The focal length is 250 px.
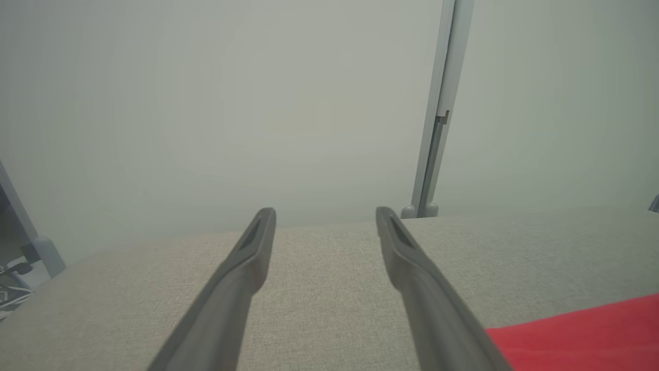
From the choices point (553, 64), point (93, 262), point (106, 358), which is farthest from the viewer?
point (553, 64)

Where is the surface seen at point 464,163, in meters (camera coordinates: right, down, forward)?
(0.379, -0.095, 0.705)

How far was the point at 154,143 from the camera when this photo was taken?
0.535 metres

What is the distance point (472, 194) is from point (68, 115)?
1011mm

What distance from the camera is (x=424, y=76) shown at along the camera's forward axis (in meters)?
0.588

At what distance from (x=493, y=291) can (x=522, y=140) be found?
0.636 meters

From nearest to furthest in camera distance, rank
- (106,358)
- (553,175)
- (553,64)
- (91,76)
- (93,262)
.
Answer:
(106,358)
(93,262)
(91,76)
(553,64)
(553,175)

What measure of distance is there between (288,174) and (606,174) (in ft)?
3.457

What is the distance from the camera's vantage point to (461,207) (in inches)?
30.24

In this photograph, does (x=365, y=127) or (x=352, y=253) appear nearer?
(x=352, y=253)

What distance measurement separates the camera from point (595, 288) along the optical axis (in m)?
0.265

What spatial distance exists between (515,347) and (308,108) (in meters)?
0.532

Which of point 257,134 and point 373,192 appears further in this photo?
point 373,192

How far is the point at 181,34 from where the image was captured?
468 millimetres

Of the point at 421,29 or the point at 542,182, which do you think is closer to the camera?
the point at 421,29

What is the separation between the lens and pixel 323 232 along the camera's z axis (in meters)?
0.381

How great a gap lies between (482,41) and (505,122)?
22.3cm

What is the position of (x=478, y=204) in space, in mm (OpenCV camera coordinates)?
(460, 23, 773)

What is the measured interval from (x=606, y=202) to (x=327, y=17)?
1128mm

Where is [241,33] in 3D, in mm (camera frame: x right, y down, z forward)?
(-175, -324, 487)

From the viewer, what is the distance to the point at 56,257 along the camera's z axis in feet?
1.965

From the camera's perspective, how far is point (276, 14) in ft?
1.593

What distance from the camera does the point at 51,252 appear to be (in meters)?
0.591
